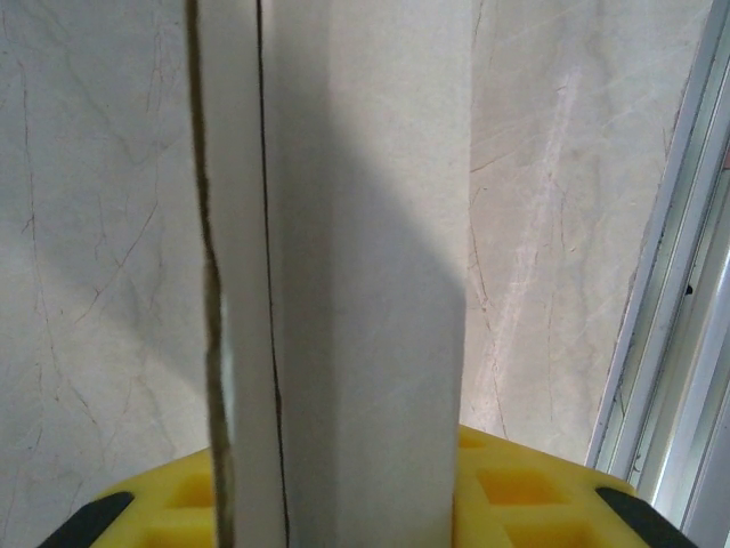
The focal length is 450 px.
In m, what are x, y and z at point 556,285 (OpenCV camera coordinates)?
(0.085, 0.005, 0.192)

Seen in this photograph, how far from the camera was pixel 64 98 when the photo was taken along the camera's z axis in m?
0.18

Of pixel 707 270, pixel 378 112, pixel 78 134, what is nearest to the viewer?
pixel 378 112

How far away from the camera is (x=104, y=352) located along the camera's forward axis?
188mm

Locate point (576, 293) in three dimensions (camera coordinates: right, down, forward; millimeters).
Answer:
(94, 8, 192)

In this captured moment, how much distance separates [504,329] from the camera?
193mm

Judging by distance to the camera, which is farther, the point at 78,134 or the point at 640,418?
the point at 640,418

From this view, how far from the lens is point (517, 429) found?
198 mm

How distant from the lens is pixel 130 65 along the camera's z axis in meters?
0.18

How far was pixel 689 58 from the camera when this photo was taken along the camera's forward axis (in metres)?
0.18

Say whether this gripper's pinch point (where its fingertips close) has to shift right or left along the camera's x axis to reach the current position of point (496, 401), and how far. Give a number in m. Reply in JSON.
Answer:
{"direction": "right", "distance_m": 0.060}

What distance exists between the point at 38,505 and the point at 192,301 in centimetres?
11.3

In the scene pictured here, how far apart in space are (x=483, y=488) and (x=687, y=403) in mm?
188

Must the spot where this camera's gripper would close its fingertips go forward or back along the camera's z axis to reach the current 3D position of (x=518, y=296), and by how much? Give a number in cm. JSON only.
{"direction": "forward", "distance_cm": 9.9}

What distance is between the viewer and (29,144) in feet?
0.59

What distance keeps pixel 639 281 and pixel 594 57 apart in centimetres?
9.6

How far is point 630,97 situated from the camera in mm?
185

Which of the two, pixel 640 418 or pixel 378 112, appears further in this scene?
pixel 640 418

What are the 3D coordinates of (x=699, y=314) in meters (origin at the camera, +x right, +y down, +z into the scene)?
(0.153, 0.018, 0.199)

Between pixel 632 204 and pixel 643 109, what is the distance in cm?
4.0

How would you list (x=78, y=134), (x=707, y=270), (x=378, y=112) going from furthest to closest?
(x=707, y=270), (x=78, y=134), (x=378, y=112)

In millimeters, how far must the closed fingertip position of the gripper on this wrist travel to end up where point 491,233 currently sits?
122

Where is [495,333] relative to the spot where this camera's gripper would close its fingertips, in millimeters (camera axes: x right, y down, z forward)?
(58, -10, 100)

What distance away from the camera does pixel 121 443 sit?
0.630 ft

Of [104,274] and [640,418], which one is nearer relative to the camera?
[104,274]

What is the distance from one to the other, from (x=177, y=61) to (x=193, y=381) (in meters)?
0.13

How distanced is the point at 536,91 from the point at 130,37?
0.17 m
